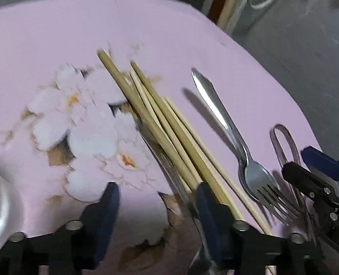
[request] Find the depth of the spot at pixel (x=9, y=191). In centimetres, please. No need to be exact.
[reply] 9 cm
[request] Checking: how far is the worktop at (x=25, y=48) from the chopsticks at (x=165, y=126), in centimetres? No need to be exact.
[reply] 19 cm
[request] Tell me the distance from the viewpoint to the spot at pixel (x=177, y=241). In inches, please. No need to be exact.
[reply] 4 in
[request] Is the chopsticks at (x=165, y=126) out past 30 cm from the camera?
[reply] no
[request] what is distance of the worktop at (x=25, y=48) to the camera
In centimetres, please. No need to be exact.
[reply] 17 cm
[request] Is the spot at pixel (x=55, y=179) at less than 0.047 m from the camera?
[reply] no
